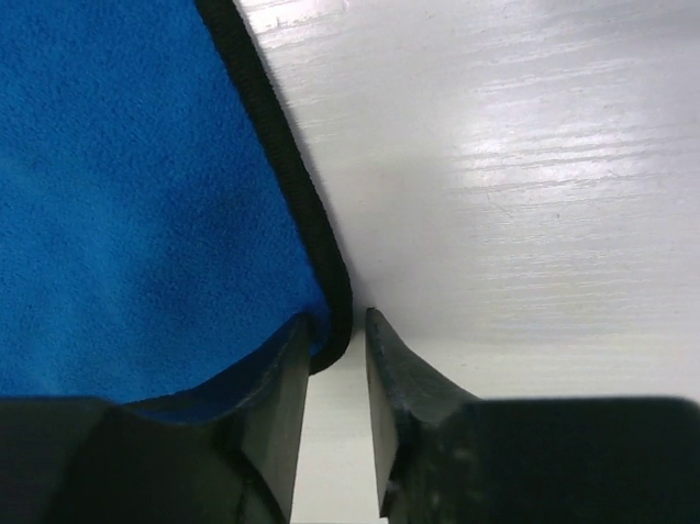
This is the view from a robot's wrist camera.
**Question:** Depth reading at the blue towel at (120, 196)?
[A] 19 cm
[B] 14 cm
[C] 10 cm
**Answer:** [B]

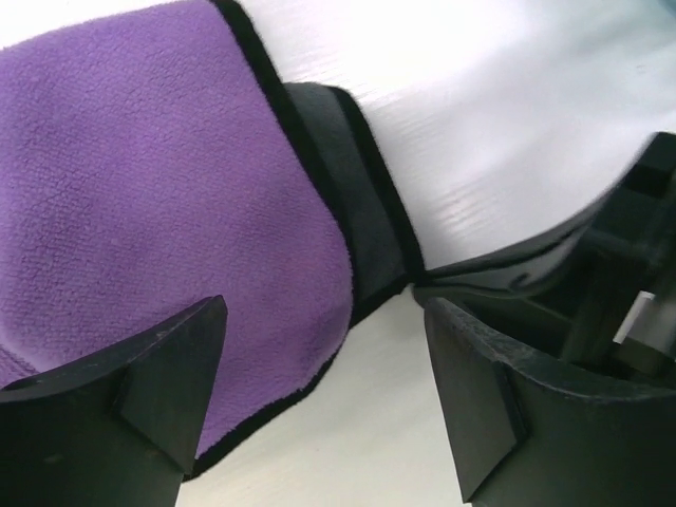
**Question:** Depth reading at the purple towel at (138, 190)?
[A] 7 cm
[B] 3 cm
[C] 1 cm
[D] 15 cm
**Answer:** [D]

